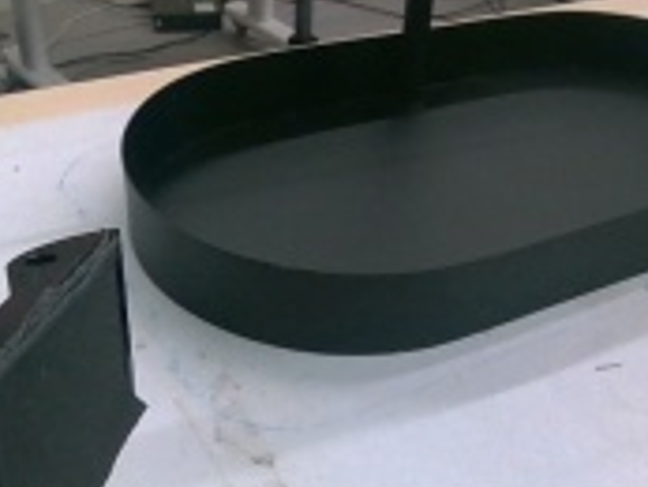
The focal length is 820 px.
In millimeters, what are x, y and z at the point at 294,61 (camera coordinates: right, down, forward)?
(-12, -76, 345)

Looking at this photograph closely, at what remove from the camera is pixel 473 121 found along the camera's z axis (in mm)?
369

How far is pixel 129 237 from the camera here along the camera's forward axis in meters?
0.286

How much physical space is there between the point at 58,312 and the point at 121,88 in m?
0.324

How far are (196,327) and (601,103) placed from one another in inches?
9.66

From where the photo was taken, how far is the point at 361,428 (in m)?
0.218

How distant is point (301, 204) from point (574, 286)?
104 millimetres

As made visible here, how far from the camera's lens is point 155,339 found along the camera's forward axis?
0.803ft

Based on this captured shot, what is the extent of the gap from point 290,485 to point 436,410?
4.8cm

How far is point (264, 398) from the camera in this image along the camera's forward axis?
22.6 centimetres

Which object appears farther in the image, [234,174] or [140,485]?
[234,174]

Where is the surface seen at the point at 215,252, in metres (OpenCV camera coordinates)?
(-0.031, 0.003, 0.234)

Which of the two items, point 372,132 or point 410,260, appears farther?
point 372,132

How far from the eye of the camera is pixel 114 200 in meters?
0.306

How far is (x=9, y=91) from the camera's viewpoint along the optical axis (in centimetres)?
180.4

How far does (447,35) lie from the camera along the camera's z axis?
37.1 cm

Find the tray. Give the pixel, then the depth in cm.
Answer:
(485, 189), 32.1 cm

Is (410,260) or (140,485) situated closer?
(140,485)
